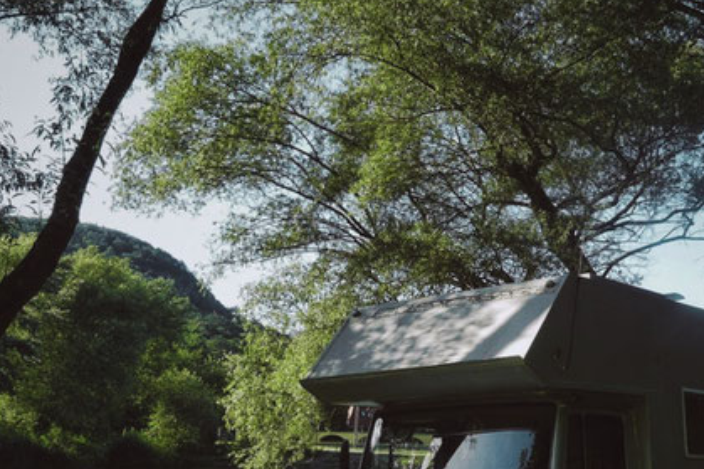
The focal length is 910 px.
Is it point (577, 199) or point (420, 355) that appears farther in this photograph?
point (577, 199)

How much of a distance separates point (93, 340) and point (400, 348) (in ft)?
187

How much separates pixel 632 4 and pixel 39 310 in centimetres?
4655

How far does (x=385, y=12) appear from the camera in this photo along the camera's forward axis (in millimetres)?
15300

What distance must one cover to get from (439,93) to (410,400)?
874 centimetres

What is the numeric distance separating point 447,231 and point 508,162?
173 cm

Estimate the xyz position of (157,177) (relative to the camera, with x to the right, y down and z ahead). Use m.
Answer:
(-3.87, -1.12, 19.01)

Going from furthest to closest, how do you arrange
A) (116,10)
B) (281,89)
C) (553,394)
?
(281,89) > (116,10) > (553,394)

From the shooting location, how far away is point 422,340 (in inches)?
313

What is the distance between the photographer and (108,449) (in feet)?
208

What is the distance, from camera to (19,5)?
1274cm

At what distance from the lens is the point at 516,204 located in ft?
56.7

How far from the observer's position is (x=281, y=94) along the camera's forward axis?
18.6m

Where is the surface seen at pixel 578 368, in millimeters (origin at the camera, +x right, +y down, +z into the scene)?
(1857, 1099, 7278)

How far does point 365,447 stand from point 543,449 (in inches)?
74.9

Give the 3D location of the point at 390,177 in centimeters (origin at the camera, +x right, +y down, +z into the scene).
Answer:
(69, -99, 1613)

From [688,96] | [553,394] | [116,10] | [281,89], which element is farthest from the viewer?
[281,89]

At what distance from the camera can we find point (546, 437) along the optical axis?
7.16 m

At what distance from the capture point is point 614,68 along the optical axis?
610 inches

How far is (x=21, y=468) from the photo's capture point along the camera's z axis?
5426 cm

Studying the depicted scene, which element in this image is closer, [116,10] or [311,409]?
[116,10]

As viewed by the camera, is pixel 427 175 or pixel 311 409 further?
pixel 311 409

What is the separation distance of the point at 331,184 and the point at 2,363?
1231 inches
